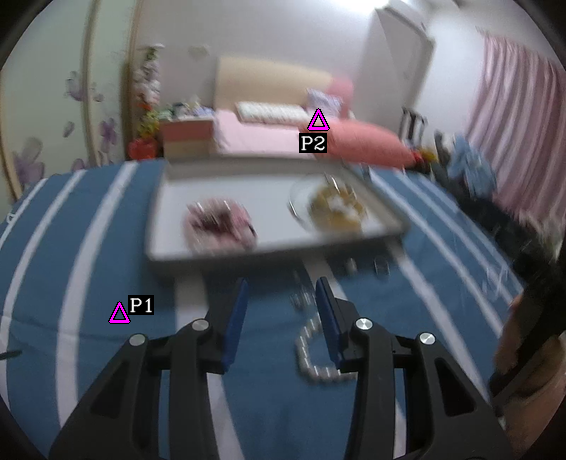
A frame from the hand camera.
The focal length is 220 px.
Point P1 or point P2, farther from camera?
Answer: Point P2.
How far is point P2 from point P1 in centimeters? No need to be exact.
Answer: 206 cm.
